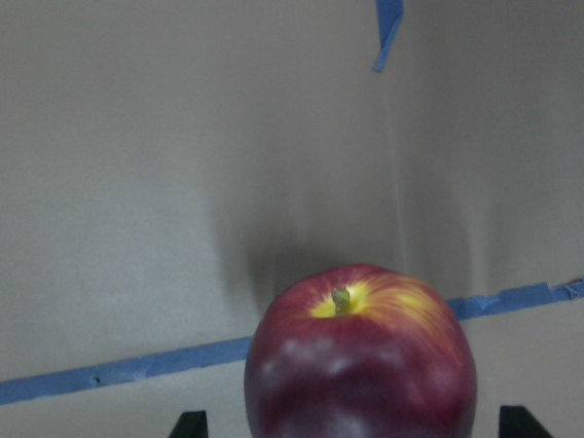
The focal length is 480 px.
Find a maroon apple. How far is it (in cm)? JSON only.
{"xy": [361, 379], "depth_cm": 13.2}
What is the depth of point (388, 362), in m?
0.133
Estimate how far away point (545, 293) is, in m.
0.202
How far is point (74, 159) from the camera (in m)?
0.177
